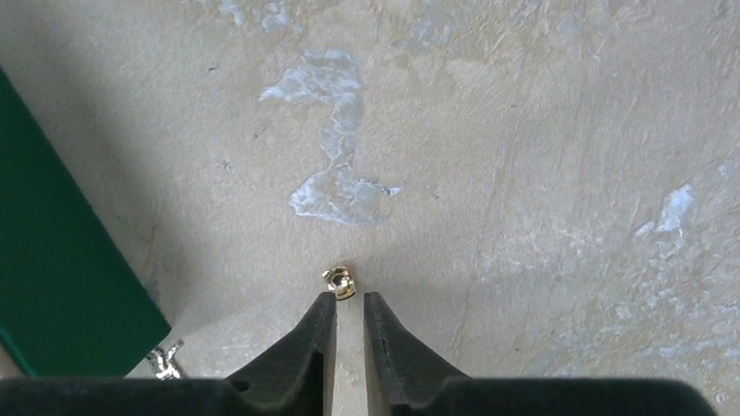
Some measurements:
I need to move sideways to line up with the green jewelry box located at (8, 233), and the move is 9.7cm to the left.
The tiny gold stud located at (337, 276) is located 1.6cm from the end effector's fingertips.
